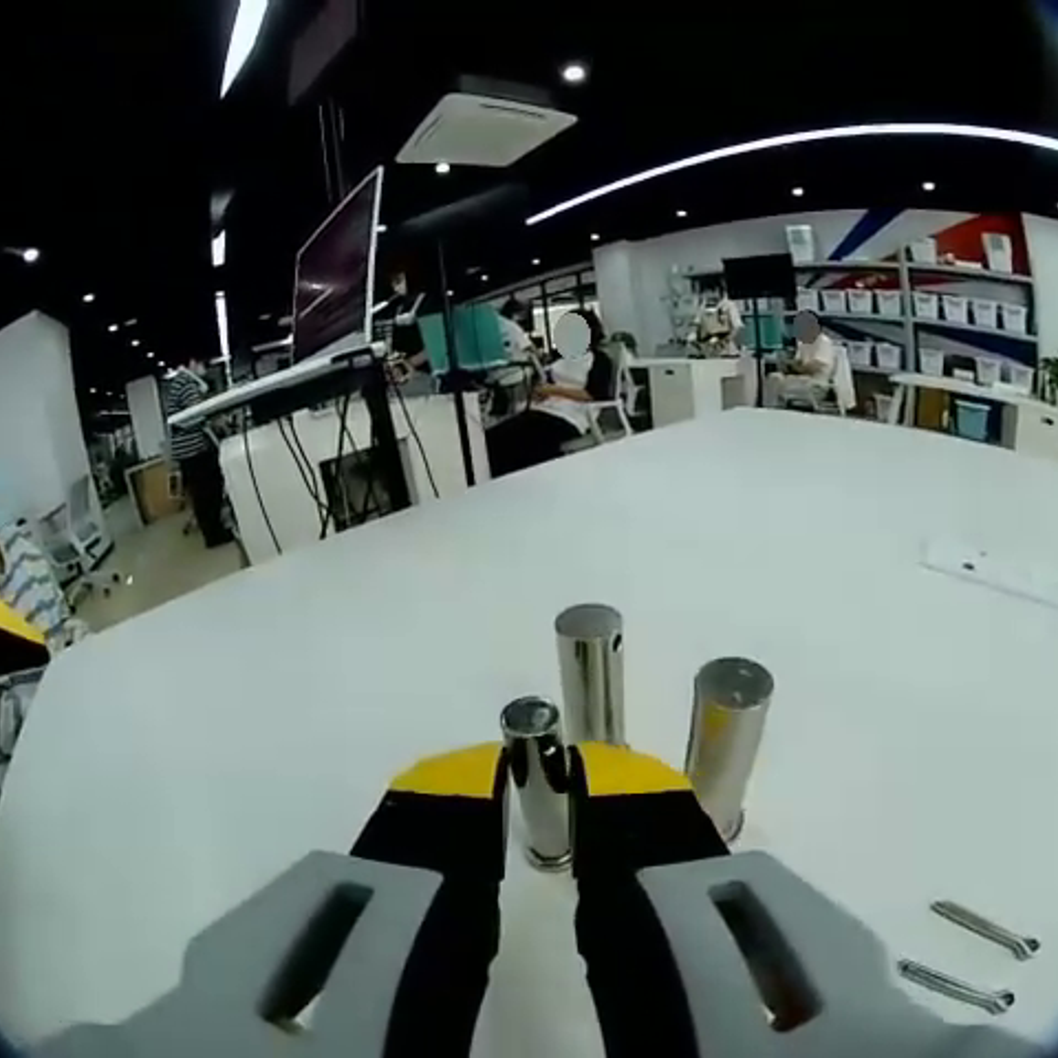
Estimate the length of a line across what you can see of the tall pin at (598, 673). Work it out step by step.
Physical span: about 1.8 cm
Opposite edges: (559, 674), (621, 673)
Span in the image = sqrt((621 - 559)^2 + (674 - 673)^2) = 62 px
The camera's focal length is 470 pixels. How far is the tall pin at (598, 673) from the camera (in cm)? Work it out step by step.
Distance from the camera = focal length * physical span / span in the image = 470 * 1.8 / 62 = 13.6 cm
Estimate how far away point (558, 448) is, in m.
2.272
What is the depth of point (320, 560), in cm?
38.3
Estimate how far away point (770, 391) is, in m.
3.353
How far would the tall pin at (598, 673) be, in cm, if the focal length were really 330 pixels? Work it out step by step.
Distance from the camera = focal length * physical span / span in the image = 330 * 1.8 / 62 = 9.6 cm
